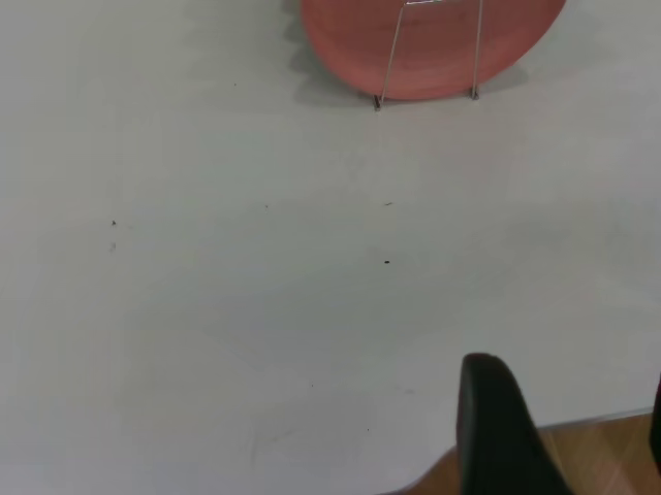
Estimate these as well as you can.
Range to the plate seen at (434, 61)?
51.4 cm
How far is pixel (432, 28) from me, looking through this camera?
50.4 cm
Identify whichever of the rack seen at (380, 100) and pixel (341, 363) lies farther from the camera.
the rack seen at (380, 100)
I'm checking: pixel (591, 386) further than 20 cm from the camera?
yep
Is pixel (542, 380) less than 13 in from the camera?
nope
